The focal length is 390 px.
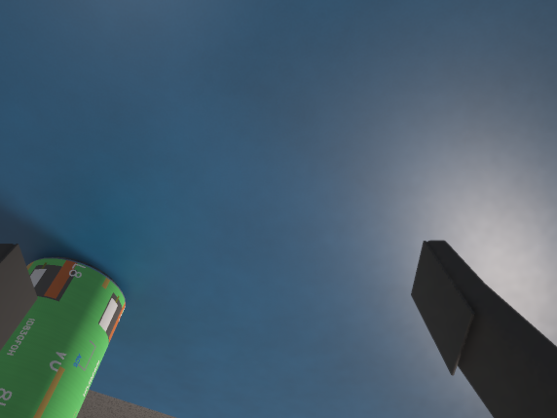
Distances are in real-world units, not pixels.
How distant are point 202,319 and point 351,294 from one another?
116 mm

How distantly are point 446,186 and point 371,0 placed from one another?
0.10 metres

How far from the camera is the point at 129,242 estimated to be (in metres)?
0.25

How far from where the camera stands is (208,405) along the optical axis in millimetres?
409

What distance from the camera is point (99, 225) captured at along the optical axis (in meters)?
0.24

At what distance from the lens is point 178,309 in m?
0.29

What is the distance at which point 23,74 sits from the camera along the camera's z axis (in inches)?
6.91

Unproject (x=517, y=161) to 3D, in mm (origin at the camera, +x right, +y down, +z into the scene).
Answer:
(108, -22, 185)

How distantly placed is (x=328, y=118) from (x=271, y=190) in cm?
5.1

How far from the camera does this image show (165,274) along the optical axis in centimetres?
26.6

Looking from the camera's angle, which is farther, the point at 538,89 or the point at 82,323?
the point at 82,323

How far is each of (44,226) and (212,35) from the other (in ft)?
0.56

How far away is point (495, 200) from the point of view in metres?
0.20

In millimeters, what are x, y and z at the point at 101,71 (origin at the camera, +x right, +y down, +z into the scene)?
(-79, -61, 172)

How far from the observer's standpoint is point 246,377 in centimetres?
35.7
